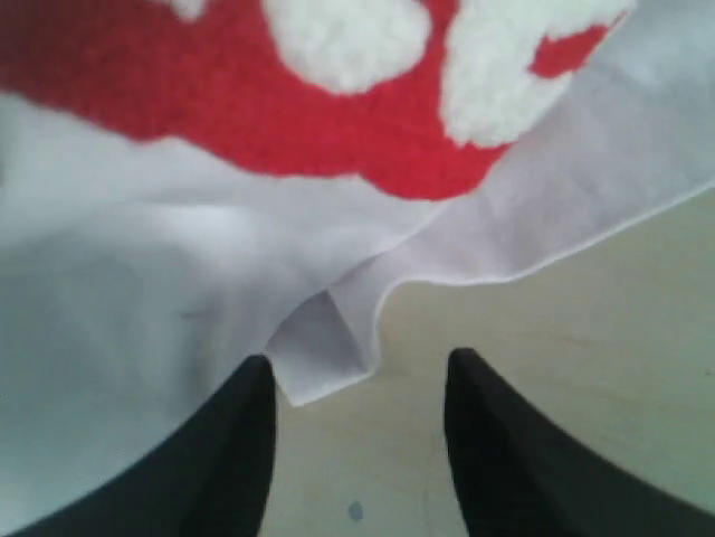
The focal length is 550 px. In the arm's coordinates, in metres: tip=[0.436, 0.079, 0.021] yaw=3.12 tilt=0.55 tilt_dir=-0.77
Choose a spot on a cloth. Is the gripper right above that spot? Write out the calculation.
Cloth: pixel (292, 262)
Going straight down, the gripper lands at: (390, 384)
Error right in the picture ≈ -0.020 m
Error up in the picture ≈ 0.030 m
Picture right, in the arm's axes = (cos(yaw), sin(yaw)) = (cos(3.12), sin(3.12)) = (-1.000, 0.022)
Picture up, in the arm's axes = (-sin(yaw), cos(yaw)) = (-0.022, -1.000)
Move = error right × picture right + error up × picture up = -0.020 × (-1.000, 0.022) + 0.030 × (-0.022, -1.000) = (0.019, -0.030) m
Target = tip + move = (0.436, 0.079) + (0.019, -0.030) = (0.455, 0.049) m
Distance to move = √(0.019² + (-0.030)²) = 0.036 m
Lined up (within 0.02 m)? 0.036 ≥ 0.02, so no
